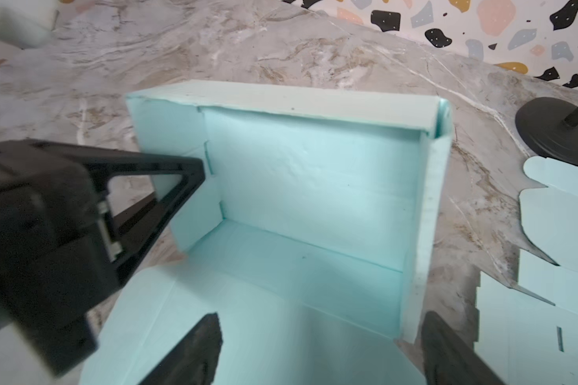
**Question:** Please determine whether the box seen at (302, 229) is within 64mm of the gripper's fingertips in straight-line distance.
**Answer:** No

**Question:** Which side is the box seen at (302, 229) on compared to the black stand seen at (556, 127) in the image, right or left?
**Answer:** Left

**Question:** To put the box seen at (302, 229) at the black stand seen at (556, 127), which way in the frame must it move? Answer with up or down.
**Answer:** Up

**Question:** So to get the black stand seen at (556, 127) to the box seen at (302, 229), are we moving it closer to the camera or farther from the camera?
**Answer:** Closer

